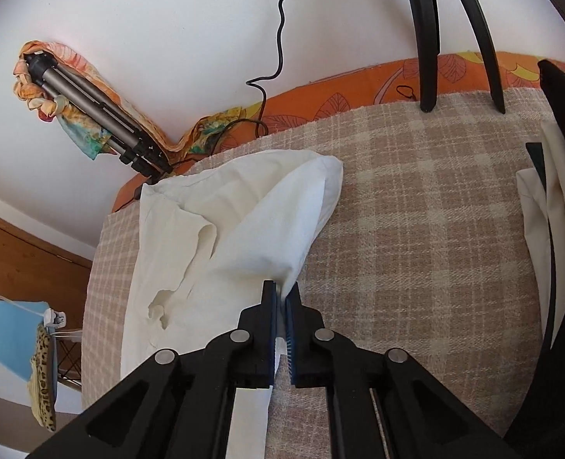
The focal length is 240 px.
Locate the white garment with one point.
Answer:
(242, 231)

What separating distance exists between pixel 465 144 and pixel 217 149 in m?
0.261

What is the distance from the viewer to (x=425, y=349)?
97 millimetres

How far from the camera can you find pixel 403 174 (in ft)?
0.461

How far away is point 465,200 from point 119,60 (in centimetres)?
38.3

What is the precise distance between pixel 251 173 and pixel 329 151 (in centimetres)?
6.9

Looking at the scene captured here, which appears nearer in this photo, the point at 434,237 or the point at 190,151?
the point at 434,237

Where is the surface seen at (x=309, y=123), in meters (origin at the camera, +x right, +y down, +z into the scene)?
(0.026, -0.098, 0.205)

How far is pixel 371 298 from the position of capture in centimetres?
12.4

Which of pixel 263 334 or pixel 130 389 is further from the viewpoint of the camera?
pixel 263 334

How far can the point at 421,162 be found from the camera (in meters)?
0.136

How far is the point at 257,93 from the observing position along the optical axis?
0.264m

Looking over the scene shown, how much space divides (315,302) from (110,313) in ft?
1.100

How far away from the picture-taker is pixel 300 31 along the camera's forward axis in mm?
181

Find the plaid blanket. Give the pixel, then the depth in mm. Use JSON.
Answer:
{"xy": [408, 235], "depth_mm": 126}

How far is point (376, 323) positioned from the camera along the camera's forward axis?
0.117 m

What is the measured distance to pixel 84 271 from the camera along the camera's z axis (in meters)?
1.191

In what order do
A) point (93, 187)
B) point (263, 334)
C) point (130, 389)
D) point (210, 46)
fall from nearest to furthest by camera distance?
point (130, 389), point (263, 334), point (210, 46), point (93, 187)

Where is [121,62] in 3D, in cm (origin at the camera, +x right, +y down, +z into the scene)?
(-20.3, -21.4, 19.5)
